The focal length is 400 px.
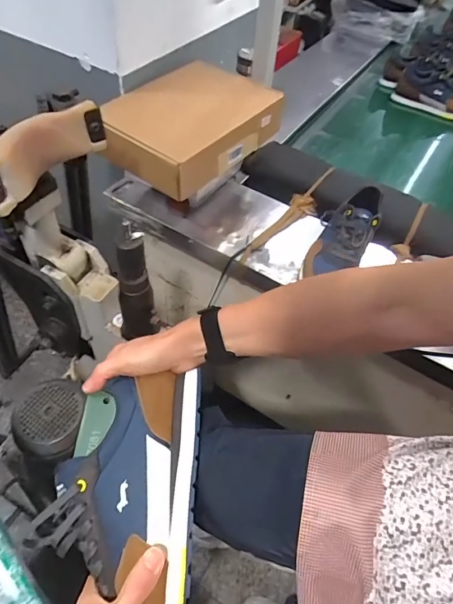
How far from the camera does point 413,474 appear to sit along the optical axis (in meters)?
0.399

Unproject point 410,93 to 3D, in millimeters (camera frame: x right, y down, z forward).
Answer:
(616, -703, 1345)

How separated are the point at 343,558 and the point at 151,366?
0.849 ft

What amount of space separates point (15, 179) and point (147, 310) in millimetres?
291

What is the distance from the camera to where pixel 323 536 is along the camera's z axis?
0.374m

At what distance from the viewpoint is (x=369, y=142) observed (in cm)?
128.3

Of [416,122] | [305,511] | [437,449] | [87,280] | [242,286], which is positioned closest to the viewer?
[305,511]

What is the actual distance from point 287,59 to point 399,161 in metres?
0.575

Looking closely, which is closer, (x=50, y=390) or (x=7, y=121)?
(x=50, y=390)

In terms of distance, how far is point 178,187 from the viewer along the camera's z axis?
762 millimetres

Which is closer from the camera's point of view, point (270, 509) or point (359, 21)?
point (270, 509)

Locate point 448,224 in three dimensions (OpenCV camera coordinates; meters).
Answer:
(0.603, -0.214, 1.113)

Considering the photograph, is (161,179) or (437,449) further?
(161,179)

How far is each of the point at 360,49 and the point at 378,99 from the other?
0.484 m

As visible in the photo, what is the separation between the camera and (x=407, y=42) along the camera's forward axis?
1.633 meters

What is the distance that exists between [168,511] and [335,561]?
0.517ft

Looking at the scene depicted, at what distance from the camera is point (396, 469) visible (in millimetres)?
401

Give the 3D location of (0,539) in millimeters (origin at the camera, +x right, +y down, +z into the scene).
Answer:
(-288, 301, 521)

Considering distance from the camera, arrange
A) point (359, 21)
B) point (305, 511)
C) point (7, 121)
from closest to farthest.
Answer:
point (305, 511)
point (7, 121)
point (359, 21)

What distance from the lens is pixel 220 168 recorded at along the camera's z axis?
838 mm

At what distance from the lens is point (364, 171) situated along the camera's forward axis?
1.361 m

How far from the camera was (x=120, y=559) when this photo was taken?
0.363 metres

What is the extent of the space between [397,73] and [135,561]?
165.3cm
